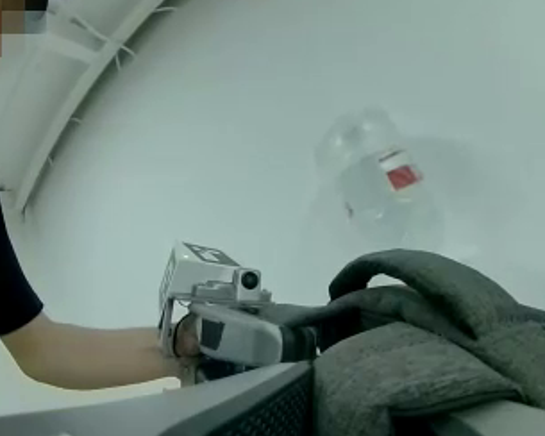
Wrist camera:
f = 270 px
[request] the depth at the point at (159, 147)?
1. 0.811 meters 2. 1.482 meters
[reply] 2
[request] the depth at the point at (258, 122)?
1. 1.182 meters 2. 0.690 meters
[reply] 1
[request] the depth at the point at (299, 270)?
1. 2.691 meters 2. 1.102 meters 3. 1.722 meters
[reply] 2
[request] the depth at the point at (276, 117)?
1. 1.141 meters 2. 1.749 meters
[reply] 1
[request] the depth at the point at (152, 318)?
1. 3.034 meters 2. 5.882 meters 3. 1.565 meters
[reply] 3
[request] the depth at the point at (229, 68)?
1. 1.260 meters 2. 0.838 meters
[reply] 1
